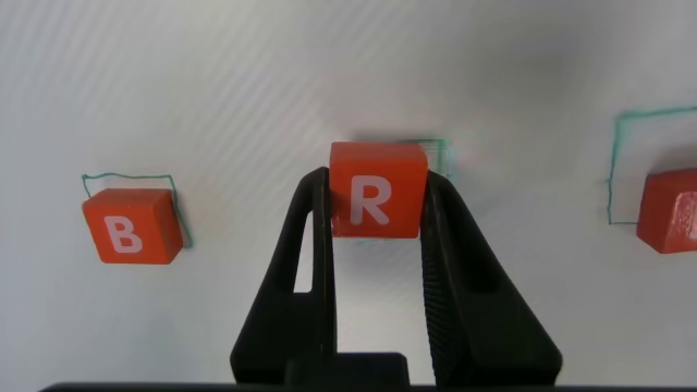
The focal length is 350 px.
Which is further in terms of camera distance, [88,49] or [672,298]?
[672,298]

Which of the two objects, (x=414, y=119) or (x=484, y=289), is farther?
(x=414, y=119)

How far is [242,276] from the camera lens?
0.168 metres

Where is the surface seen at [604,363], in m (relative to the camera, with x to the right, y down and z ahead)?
(0.138, 0.088, 0.182)

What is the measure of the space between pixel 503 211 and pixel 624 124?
0.175ft

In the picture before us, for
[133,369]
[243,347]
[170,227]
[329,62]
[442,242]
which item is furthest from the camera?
[133,369]

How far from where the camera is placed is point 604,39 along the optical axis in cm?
11.8

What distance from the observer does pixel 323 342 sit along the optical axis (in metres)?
0.068

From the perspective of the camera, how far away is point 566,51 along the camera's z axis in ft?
0.395

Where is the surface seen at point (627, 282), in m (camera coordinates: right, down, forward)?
(0.132, 0.040, 0.160)

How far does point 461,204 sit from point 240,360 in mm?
70

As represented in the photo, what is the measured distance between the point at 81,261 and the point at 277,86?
132 millimetres

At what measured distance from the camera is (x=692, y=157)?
0.134m

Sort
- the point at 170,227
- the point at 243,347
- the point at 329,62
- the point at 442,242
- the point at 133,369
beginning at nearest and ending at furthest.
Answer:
the point at 243,347 < the point at 442,242 < the point at 329,62 < the point at 170,227 < the point at 133,369

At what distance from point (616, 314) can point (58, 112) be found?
0.263 meters

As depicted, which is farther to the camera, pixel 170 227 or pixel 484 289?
pixel 170 227

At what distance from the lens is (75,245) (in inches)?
6.50

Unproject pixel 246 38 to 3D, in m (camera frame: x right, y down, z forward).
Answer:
(-0.033, -0.055, 0.123)

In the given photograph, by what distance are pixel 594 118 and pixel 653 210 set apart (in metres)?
0.046

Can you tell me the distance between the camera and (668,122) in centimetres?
12.9

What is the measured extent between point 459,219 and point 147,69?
0.398 ft

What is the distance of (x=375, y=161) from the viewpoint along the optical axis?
0.104 meters

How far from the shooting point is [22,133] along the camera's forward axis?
14.2cm
